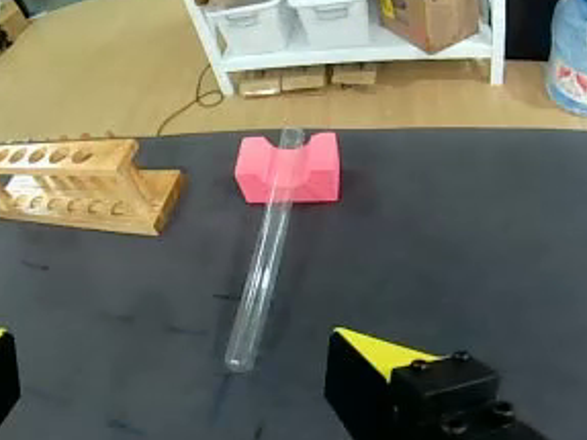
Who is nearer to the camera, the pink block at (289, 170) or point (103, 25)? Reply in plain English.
The pink block at (289, 170) is in front.
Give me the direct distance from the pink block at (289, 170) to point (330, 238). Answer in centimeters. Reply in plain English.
That's roughly 6.4 cm.
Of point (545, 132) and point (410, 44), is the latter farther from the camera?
Yes
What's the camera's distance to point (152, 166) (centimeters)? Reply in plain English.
Depth: 42.8 cm.
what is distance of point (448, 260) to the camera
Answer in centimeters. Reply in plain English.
Its depth is about 30.6 cm.
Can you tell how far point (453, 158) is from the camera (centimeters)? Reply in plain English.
About 36.2 cm.
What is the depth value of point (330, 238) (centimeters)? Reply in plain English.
Roughly 33.8 cm.
